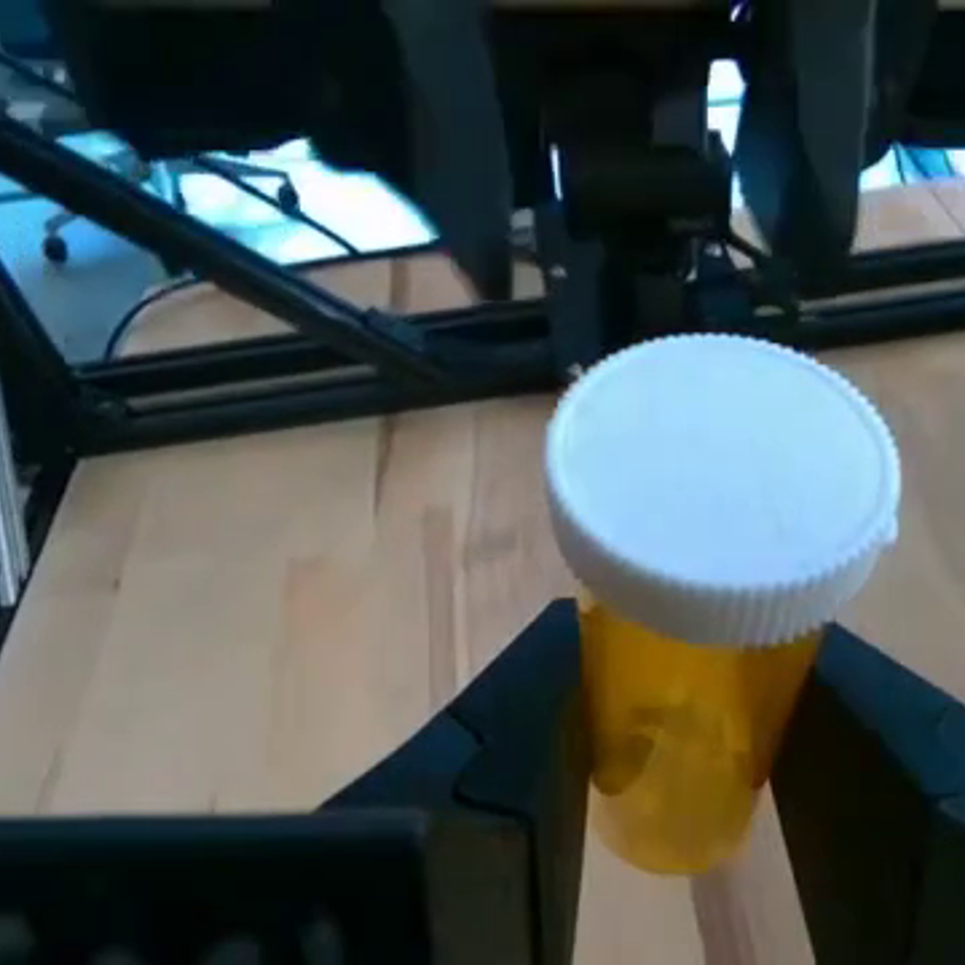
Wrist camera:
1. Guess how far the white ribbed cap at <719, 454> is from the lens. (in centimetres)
6.4
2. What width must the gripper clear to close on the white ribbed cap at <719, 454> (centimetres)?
2.5
